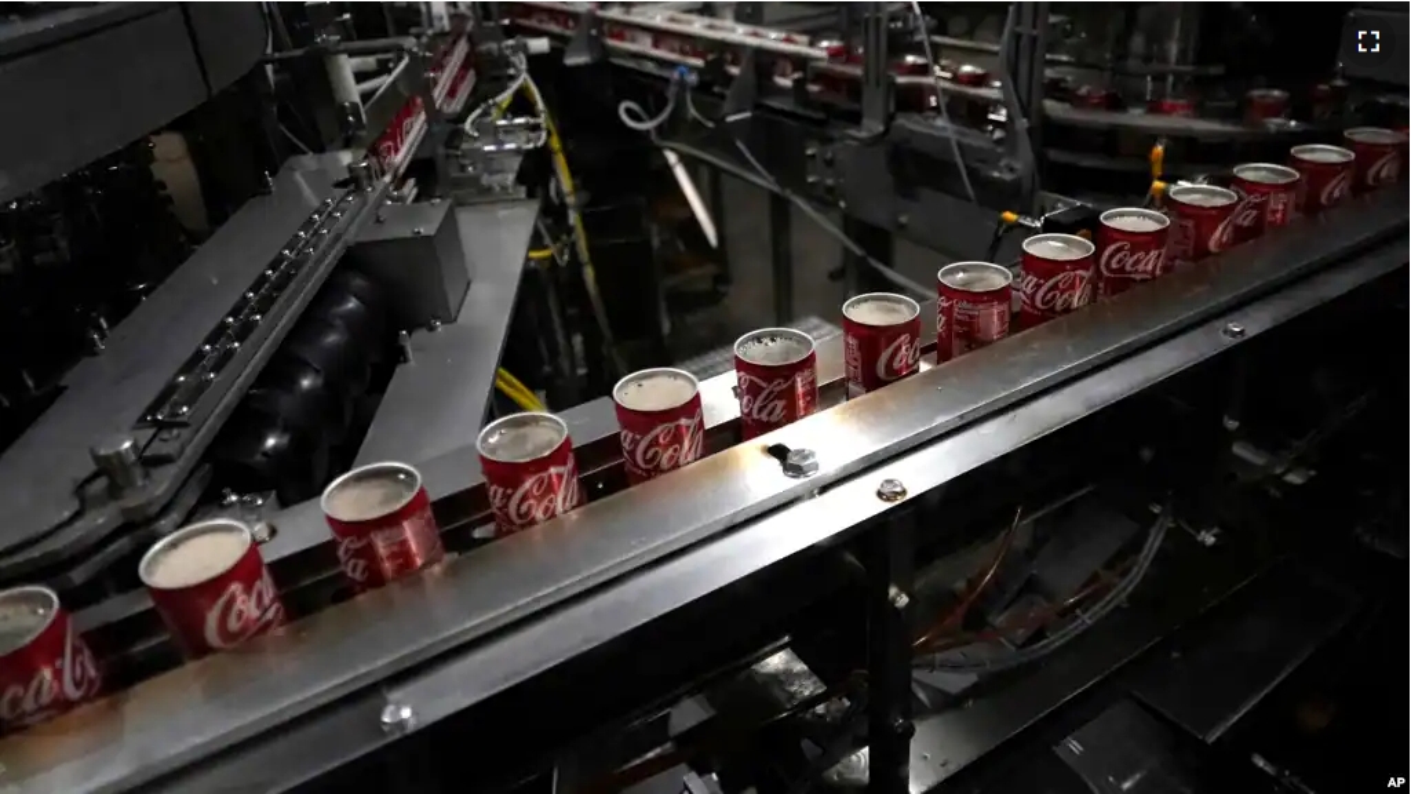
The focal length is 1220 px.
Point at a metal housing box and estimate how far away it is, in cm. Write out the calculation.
Location: (415, 262)
Endpoints: (390, 204), (448, 323)
Apparent span = sqrt((448 - 390)^2 + (323 - 204)^2) = 132 px
True span ≈ 13.2 cm
Depth = focal length * true span / apparent span = 1220 * 13.2 / 132 = 122.0 cm
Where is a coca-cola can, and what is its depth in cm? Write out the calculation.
Location: (211, 586)
Endpoints: (163, 539), (262, 633)
Apparent span = sqrt((262 - 163)^2 + (633 - 539)^2) = 137 px
True span ≈ 8.1 cm
Depth = focal length * true span / apparent span = 1220 * 8.1 / 137 = 72.1 cm
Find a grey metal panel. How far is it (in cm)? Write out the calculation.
Location: (456, 348)
Endpoints: (320, 523), (521, 201)
Apparent span = sqrt((521 - 320)^2 + (523 - 201)^2) = 380 px
True span ≈ 36.2 cm
Depth = focal length * true span / apparent span = 1220 * 36.2 / 380 = 116.2 cm
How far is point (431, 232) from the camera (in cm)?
119.0
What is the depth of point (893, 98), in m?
1.587
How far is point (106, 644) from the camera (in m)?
0.738
